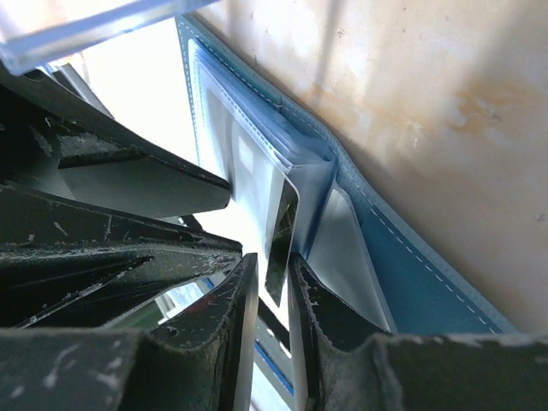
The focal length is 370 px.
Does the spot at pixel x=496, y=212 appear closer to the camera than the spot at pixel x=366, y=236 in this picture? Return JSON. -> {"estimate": true}
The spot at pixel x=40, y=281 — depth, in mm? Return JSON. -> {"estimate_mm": 109}
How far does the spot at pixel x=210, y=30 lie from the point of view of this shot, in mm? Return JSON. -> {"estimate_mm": 129}
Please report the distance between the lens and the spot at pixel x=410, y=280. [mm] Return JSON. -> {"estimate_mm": 100}
